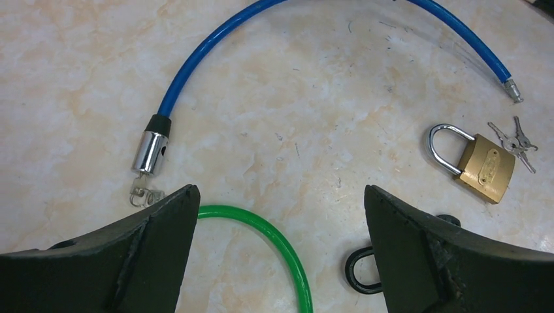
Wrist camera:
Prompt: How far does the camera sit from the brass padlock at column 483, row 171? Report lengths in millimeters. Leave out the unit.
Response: 310

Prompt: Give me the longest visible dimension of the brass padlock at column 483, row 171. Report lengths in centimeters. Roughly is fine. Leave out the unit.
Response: 10

